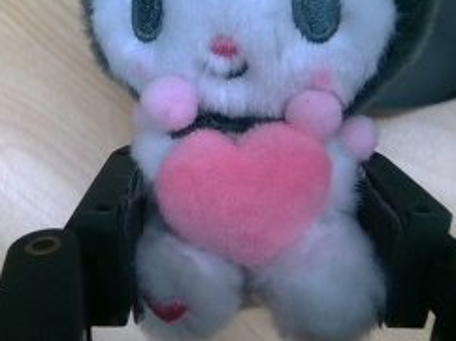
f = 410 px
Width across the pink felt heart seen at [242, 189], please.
~0.024 metres

